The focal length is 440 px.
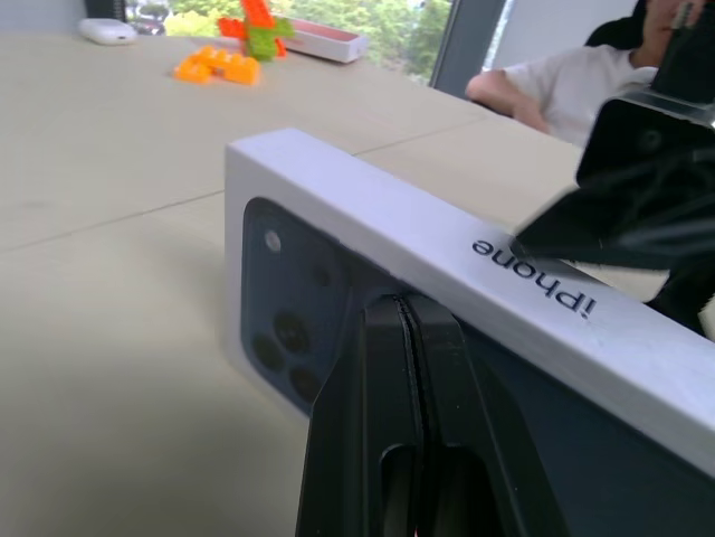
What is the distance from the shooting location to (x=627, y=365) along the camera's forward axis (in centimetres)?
8.8

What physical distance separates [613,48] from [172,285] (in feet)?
3.673

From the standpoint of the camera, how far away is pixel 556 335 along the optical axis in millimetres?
91

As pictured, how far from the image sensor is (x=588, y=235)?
0.115 metres

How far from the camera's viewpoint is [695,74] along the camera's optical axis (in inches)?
5.58

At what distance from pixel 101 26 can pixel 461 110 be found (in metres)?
0.437

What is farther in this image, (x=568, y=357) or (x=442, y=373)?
(x=568, y=357)

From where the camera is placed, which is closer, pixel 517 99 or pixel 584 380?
pixel 584 380

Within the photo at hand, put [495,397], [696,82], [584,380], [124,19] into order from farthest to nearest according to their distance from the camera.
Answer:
[124,19] → [696,82] → [584,380] → [495,397]

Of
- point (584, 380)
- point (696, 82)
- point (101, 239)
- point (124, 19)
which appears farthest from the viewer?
point (124, 19)

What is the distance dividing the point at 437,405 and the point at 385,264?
0.175 ft

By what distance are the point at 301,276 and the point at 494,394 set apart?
7.7 cm

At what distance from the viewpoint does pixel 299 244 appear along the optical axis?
12.7 centimetres

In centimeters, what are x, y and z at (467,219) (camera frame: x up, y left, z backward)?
(1.4, -3.0, -12.2)

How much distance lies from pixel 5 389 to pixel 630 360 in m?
0.189

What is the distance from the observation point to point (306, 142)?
0.467 feet

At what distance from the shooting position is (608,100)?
15.8cm

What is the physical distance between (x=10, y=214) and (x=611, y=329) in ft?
0.890

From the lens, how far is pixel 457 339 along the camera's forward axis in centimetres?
7.6

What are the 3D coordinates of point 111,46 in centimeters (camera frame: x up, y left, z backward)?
(25.3, 27.8, -48.7)

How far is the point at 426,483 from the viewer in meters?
0.061

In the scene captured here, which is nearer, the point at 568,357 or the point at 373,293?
the point at 568,357

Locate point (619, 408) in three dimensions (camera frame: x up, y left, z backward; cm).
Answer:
(-2.8, -5.2, -8.7)
